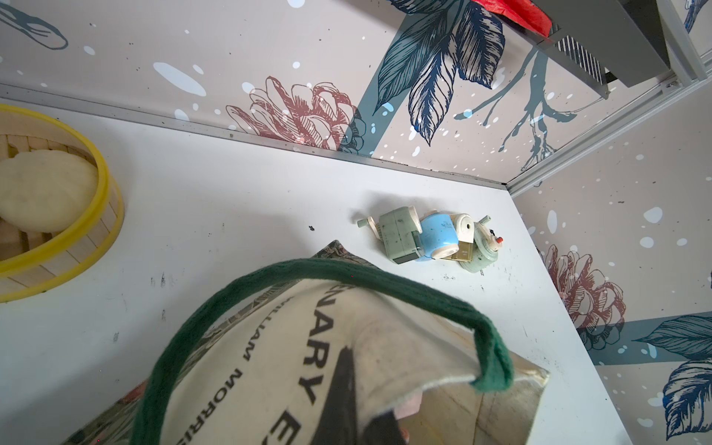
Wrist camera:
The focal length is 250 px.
From the viewpoint of this photo, pixel (572, 45) is 12 inches away.
From the lens, pixel (583, 256) is about 27 inches away.
Pixel (498, 196) lies at roughly 30 inches from the camera.
The depth of pixel (328, 153) is 20 inches.
The z-distance from the camera to pixel (562, 60) is 11 inches.
The camera is separated from pixel (403, 27) by 15 inches.
In the real scene, pixel (562, 60) and pixel (345, 151) are separated by 15 inches, point to point.
Pixel (345, 151) appears at a camera distance of 22 inches.
